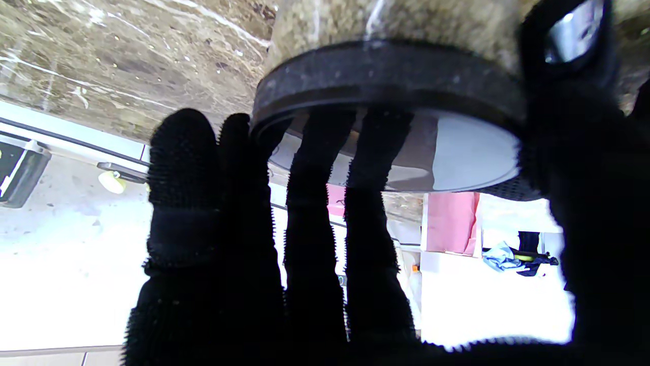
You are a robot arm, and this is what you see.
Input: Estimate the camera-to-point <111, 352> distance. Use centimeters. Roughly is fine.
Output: 47 cm
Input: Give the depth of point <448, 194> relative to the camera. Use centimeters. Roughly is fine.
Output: 37 cm
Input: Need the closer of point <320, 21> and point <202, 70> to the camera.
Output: Point <320, 21>
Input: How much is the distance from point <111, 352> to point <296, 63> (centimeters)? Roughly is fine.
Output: 62 cm
